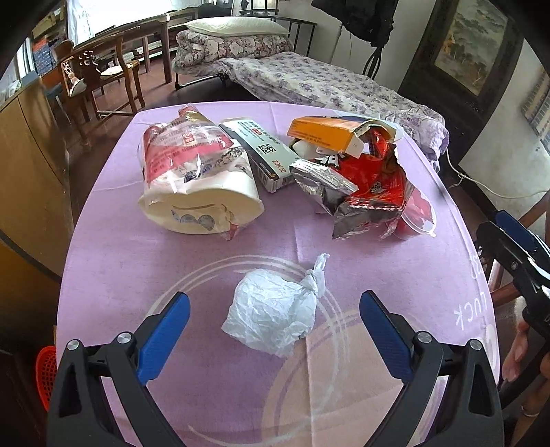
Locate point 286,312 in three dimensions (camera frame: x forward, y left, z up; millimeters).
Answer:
(118, -6, -46)

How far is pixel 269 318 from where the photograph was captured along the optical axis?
4.38 inches

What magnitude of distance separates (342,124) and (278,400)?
0.209 metres

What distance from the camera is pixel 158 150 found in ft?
0.339

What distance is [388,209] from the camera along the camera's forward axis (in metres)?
0.103

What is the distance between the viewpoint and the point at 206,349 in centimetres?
11.8

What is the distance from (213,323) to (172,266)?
5.2cm

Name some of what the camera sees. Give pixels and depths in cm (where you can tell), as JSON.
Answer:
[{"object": "orange box", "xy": [327, 136], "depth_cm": 16.1}, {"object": "white box", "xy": [261, 151], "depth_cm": 18.4}, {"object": "purple tablecloth", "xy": [171, 268], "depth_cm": 14.3}, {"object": "wooden cabinet", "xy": [31, 165]}, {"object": "torn red foil bag", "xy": [364, 192]}, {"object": "orange basket", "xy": [46, 371]}]

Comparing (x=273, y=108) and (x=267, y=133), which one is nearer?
(x=267, y=133)

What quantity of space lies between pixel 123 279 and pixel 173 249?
0.163 ft

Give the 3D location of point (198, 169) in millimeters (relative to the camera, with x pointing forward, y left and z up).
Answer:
(116, 46, 38)

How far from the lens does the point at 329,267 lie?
15.9 centimetres

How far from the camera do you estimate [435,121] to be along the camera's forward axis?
1.710ft

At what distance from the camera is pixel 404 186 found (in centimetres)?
9.9

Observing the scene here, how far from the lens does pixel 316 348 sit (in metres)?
0.127

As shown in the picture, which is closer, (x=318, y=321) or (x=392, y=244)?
(x=318, y=321)

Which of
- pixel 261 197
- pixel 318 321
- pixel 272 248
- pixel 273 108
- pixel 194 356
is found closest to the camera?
pixel 194 356

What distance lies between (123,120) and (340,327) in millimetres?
1699
